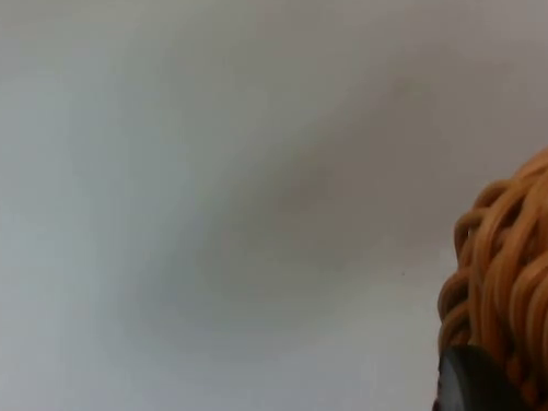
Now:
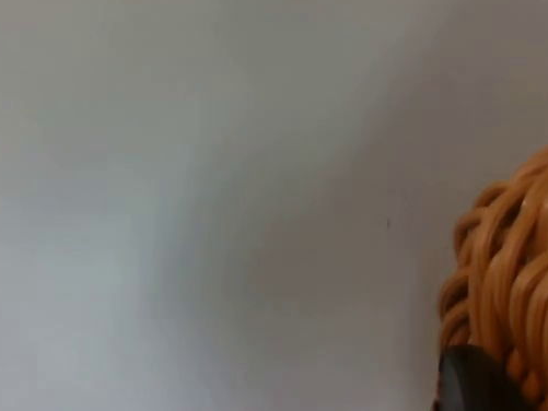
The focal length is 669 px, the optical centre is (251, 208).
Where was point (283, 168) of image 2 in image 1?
[345, 218]
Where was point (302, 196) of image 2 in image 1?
[351, 241]
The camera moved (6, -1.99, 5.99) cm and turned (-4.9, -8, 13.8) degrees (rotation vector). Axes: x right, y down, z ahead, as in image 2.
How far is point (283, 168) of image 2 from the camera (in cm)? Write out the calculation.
Same point in image 1: (345, 218)
Lens distortion: small
Without the rotation = (345, 218) rotated by (4.9, 8, -13.8) degrees = (435, 126)
Parallax in x = 435 - 283 = 152 px
Pixels from centre = 435 - 251 = 184 px
Depth = (focal length · move right - pixels from centre · move ahead) / parallax = (669 · 6 - 184 · 5.99) / 152 = (4014 - 1102.16) / 152 = 2911.84 / 152 = 19.2 cm
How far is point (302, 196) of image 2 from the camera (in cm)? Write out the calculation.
Same point in image 1: (351, 241)
Lens distortion: small
Without the rotation = (351, 241) rotated by (4.9, 8, -13.8) degrees = (447, 147)
Parallax in x = 447 - 302 = 145 px
Pixels from centre = 447 - 251 = 196 px
Depth = (focal length · move right - pixels from centre · move ahead) / parallax = (669 · 6 - 196 · 5.99) / 145 = (4014 - 1174.04) / 145 = 2839.96 / 145 = 19.6 cm
